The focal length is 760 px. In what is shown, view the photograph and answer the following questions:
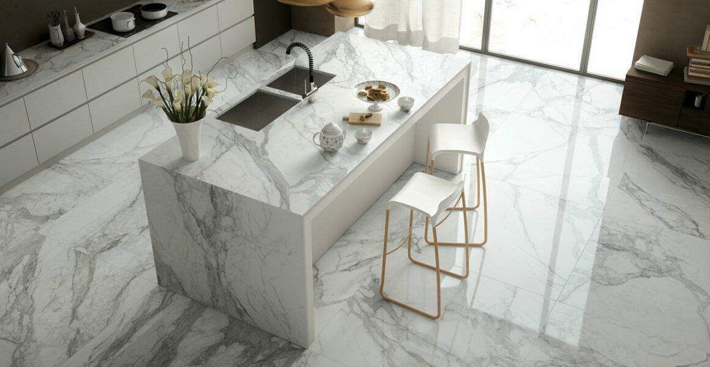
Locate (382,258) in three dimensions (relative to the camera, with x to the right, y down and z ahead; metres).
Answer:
(0.17, 0.46, 4.68)

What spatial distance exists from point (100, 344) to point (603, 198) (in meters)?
3.38

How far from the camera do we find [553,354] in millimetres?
4016

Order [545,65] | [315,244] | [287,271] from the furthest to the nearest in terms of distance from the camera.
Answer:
[545,65], [315,244], [287,271]

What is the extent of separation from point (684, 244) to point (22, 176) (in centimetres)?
447

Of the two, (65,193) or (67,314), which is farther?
(65,193)

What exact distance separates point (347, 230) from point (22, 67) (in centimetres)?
254

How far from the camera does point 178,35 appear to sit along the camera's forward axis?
6.34 metres

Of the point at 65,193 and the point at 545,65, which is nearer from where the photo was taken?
the point at 65,193

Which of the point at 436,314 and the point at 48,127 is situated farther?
the point at 48,127

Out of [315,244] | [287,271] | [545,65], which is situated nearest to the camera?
[287,271]

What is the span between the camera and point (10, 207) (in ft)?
16.7

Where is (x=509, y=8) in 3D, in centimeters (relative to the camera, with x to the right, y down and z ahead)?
(143, -162, 707)

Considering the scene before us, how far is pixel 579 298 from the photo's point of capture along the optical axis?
173 inches

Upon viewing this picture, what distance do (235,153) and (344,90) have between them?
988 mm

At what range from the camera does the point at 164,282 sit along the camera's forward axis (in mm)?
4422

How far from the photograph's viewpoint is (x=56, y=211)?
507 centimetres

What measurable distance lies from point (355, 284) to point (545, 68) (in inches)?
139

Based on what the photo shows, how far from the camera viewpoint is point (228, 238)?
154 inches

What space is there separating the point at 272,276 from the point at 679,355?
2179mm

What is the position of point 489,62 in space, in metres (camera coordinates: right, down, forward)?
(1.27, -1.14, 7.19)

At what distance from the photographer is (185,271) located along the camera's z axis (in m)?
4.25

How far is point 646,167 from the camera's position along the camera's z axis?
5.61 m
